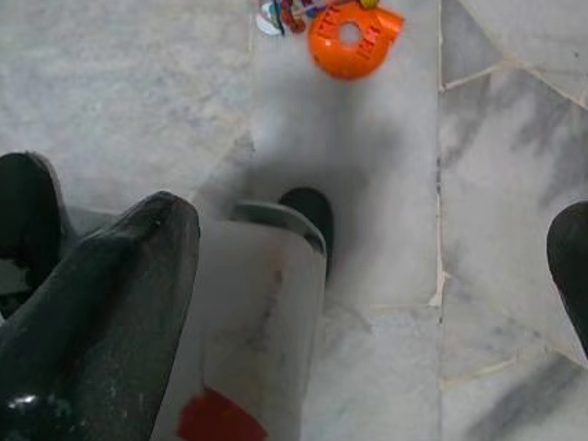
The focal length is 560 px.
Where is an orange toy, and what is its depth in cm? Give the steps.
Location: (345, 58)
Opposite edges: (316, 17), (386, 56)
Size in the image = √((386 − 316)² + (56 − 17)²) = 80 px
True size ≈ 8.6 cm
Distance = focal length × true size / size in the image = 560 × 8.6 / 80 = 60.2 cm
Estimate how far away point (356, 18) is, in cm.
59.4
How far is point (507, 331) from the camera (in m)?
0.632
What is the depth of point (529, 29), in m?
0.619
